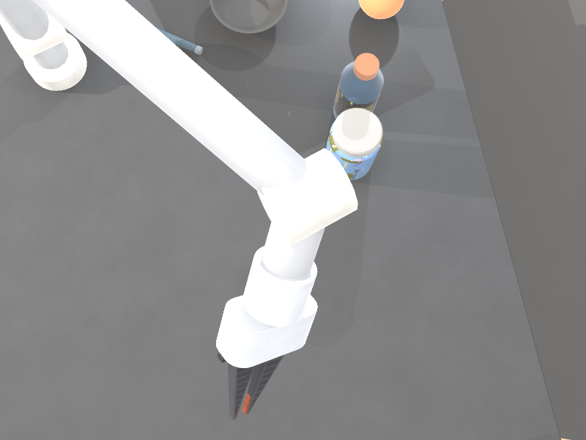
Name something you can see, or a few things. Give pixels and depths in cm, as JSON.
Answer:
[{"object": "jar", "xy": [355, 141], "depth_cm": 78.5}, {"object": "bottle", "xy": [359, 85], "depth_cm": 79.4}, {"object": "marker", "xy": [182, 42], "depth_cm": 90.9}]

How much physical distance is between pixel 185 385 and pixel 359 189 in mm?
341

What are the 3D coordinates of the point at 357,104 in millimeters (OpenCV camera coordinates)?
(83, -147, 822)

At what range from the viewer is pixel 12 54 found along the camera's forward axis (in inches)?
35.66

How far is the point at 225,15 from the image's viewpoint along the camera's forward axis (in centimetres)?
92.4

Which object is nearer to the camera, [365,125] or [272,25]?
[365,125]

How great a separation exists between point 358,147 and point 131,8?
368 millimetres

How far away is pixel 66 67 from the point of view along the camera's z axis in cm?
86.6

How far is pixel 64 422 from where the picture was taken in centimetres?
78.6

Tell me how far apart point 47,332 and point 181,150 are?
0.956 ft

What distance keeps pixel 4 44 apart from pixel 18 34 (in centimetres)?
16.3

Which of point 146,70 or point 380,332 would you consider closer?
point 146,70

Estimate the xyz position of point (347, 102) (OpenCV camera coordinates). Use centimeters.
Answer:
(7.0, -15.1, 82.8)

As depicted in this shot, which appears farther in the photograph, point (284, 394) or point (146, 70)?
point (284, 394)

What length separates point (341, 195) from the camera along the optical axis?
0.516 metres

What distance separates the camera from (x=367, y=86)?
2.607ft

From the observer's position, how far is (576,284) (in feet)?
4.044

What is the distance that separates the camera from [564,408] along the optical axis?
4.489 ft
